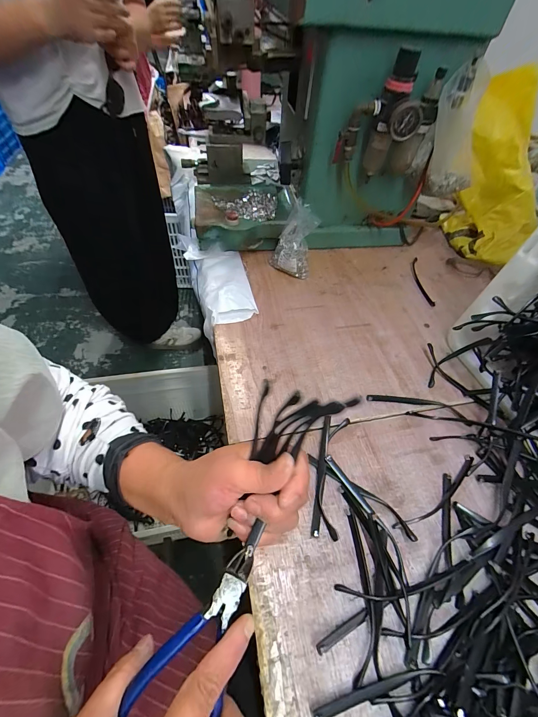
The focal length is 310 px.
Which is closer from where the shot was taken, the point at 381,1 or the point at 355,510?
the point at 355,510

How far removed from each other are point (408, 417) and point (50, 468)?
1.319 ft

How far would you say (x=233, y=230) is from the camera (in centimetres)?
53.6

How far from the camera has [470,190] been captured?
0.636 metres

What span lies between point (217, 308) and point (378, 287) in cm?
30.2

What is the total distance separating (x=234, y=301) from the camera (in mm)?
511

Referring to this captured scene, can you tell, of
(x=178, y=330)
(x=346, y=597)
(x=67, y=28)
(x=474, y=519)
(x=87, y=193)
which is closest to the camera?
(x=346, y=597)

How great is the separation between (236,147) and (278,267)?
0.288 meters

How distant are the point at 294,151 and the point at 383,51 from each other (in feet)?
0.610

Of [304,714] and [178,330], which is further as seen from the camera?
[178,330]

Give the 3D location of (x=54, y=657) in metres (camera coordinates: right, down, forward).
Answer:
(-0.138, 0.193, 0.200)

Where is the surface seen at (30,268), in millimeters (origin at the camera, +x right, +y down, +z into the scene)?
(-1264, -480, 1647)

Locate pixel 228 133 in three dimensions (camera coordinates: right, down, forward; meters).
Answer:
(-0.081, -0.451, 0.623)

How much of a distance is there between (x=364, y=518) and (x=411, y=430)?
0.135 metres

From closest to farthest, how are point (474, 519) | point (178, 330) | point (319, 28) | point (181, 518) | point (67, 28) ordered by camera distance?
1. point (181, 518)
2. point (474, 519)
3. point (319, 28)
4. point (67, 28)
5. point (178, 330)

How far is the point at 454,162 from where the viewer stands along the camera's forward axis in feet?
1.560

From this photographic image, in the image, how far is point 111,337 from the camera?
4.613ft

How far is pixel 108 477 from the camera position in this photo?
26.4 centimetres

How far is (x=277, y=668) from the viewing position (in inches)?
10.32

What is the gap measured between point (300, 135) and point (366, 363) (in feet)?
1.369

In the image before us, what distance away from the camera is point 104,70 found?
2.097ft

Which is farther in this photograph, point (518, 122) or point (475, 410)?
point (518, 122)

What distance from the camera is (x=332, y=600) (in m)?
0.292
